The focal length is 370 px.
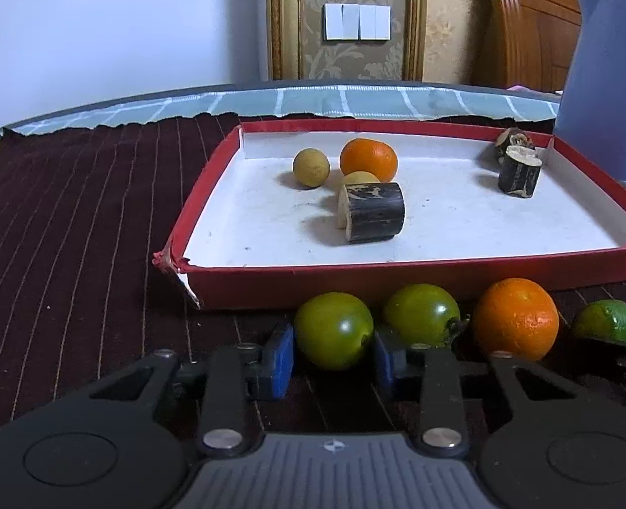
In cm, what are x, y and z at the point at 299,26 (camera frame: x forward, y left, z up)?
(72.2, 3.7, 50.4)

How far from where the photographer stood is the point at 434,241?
229mm

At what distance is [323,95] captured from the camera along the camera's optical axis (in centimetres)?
50.4

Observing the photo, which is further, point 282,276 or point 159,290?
point 159,290

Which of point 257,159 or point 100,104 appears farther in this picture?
point 100,104

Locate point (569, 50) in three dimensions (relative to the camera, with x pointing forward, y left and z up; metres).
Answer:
(0.933, -0.893, 0.708)

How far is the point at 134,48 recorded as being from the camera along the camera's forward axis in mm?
721

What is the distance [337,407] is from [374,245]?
0.110m

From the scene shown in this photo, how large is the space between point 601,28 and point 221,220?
1.371 ft

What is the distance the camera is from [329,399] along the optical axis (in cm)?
14.8

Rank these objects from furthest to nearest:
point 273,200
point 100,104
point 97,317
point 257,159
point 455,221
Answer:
1. point 100,104
2. point 257,159
3. point 273,200
4. point 455,221
5. point 97,317

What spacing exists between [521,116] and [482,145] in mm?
245

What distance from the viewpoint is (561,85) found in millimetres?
977

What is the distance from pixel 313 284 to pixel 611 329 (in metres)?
0.147

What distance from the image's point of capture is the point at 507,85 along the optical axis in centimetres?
88.5

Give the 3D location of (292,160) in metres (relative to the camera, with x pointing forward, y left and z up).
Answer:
(0.318, 0.019, 0.081)

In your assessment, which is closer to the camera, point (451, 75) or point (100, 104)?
point (100, 104)

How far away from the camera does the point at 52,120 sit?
0.532 m

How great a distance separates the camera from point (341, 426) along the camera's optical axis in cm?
13.7

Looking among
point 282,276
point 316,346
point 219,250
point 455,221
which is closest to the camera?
point 316,346

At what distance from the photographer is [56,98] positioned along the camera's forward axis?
0.709 m

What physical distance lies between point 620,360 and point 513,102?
0.530 metres

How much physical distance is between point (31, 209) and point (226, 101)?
0.311 meters
